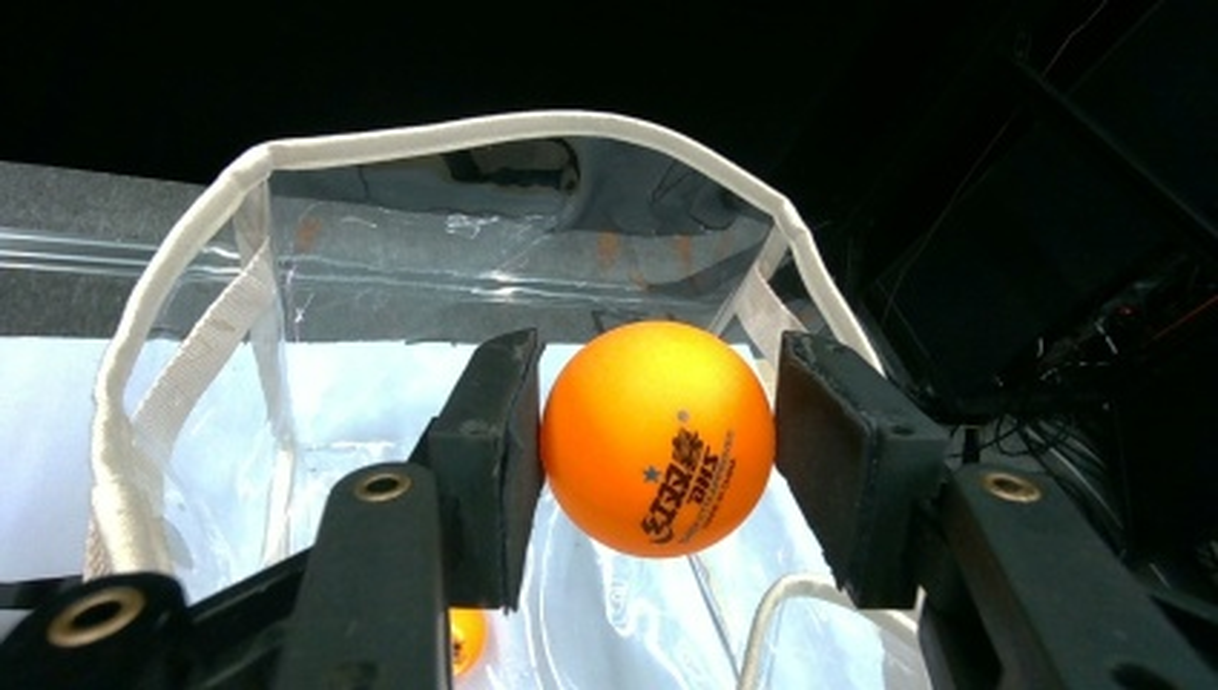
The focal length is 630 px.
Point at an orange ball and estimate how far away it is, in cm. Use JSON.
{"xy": [659, 438], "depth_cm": 7.5}
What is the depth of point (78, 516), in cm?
29.7
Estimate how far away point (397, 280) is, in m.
0.32
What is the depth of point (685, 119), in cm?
130.7
